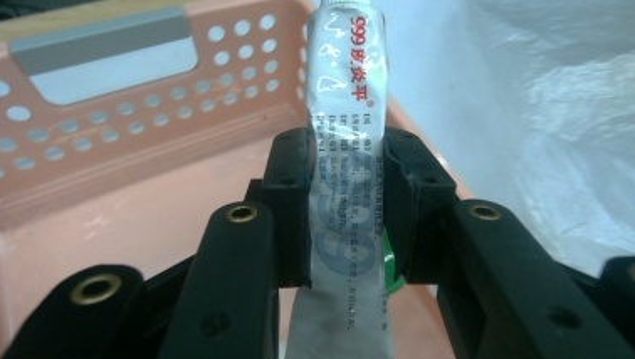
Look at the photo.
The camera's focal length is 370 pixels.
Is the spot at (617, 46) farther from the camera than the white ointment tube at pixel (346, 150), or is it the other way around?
spot at (617, 46)
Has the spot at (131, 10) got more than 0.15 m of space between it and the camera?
yes
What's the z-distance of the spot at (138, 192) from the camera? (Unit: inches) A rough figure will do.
9
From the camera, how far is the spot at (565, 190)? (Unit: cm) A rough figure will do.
24
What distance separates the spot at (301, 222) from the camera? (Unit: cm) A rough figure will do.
8
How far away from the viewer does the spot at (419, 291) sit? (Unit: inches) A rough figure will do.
8
